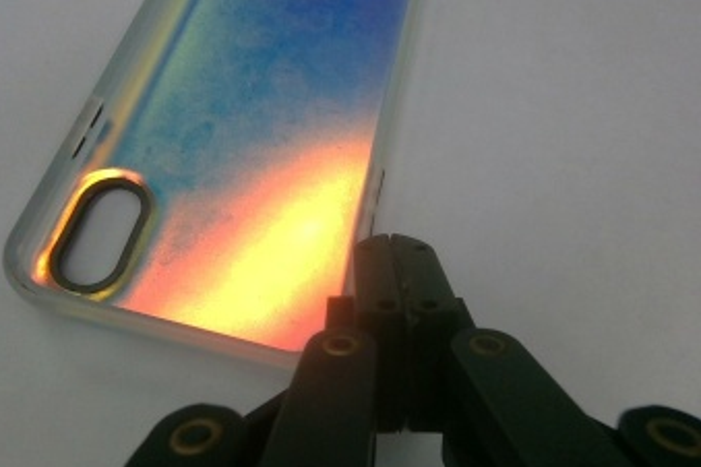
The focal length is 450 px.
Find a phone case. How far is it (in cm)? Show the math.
Location: (234, 118)
Edges: (75, 124), (379, 186)
Apparent size = √((379 − 75)² + (186 − 124)²) = 310 px
Real size ≈ 8.1 cm
Depth = focal length × real size / apparent size = 450 × 8.1 / 310 = 11.8 cm
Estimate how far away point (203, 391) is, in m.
0.100
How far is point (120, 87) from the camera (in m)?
0.121
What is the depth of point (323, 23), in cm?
13.9
